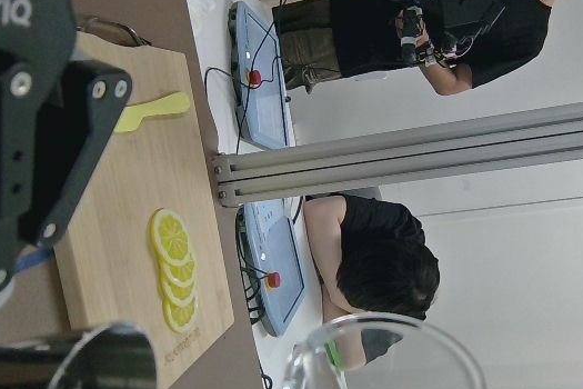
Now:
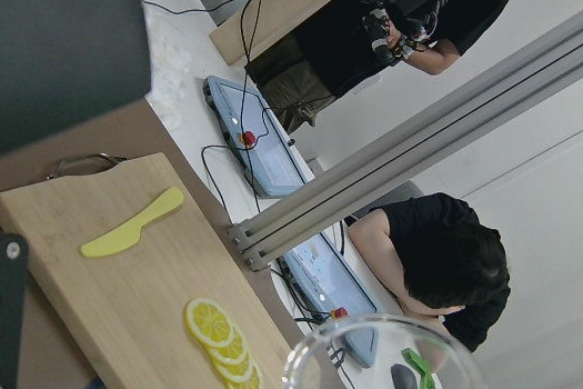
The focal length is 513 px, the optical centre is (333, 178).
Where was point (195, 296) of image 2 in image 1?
[167, 206]
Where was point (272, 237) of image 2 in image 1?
[253, 181]
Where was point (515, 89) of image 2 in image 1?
[542, 141]
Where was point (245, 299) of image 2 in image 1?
[207, 229]
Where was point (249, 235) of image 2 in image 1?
[232, 169]
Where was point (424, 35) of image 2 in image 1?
[454, 53]
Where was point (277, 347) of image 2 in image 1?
[218, 286]
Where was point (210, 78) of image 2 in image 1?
[240, 4]
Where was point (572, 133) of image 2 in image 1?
[532, 201]
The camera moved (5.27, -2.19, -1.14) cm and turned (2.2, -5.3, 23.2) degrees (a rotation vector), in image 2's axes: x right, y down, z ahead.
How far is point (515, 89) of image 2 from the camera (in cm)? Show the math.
In image 1: (542, 141)
Lens distortion: small
With the camera's turn undone = (542, 141) rotated by (-2.2, 5.3, -23.2) degrees = (568, 67)
Shift in x = 568 - 515 = 53 px
Pixels from centre = 568 - 333 = 235 px
Depth = (focal length · move right - pixels from centre · move ahead) / shift = (513 · 5.27 - 235 · (-1.14)) / 53 = (2703.51 - (-267.9)) / 53 = 2971.41 / 53 = 56.1 cm
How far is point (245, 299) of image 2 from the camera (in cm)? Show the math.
In image 1: (207, 229)
Lens distortion: small
With the camera's turn undone = (207, 229) rotated by (-2.2, 5.3, -23.2) degrees = (288, 283)
Shift in x = 288 - 245 = 43 px
Pixels from centre = 288 - 333 = -45 px
Depth = (focal length · move right - pixels from centre · move ahead) / shift = (513 · 5.27 - (-45) · (-1.14)) / 43 = (2703.51 - 51.3) / 43 = 2652.21 / 43 = 61.7 cm
